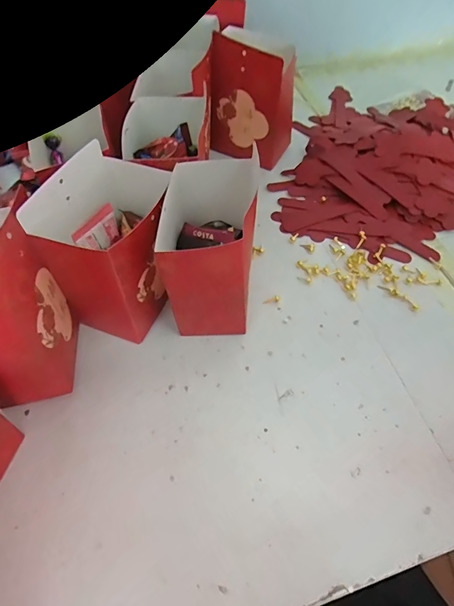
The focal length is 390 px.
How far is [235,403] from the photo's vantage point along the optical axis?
0.352 m

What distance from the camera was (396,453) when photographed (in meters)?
0.327

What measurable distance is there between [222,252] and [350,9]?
1.081m

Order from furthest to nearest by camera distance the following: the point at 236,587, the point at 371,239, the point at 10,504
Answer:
the point at 371,239 > the point at 10,504 > the point at 236,587

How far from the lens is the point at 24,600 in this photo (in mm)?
273

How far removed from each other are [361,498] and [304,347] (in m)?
0.137

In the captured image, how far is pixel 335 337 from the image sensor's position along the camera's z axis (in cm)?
39.2

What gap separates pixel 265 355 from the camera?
380 mm

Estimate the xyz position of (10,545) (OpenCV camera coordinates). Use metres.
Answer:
(-0.160, 0.179, 0.291)

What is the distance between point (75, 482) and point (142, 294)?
6.35 inches

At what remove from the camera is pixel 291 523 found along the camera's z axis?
300 millimetres

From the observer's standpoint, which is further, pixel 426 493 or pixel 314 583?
pixel 426 493

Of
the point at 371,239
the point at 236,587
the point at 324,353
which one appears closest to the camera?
the point at 236,587

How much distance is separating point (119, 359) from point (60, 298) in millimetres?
79

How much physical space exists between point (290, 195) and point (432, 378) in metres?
0.276

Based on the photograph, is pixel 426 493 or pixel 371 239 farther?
pixel 371 239

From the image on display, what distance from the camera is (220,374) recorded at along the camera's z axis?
36.7cm

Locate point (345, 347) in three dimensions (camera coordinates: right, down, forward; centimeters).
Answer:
(11.6, 4.4, 38.4)

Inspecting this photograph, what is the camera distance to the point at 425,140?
0.501 metres

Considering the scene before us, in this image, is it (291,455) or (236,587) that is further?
(291,455)

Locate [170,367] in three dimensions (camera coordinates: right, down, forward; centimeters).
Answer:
(-5.3, 6.1, 37.1)

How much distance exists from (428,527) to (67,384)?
311mm

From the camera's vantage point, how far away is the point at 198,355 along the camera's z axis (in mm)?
379
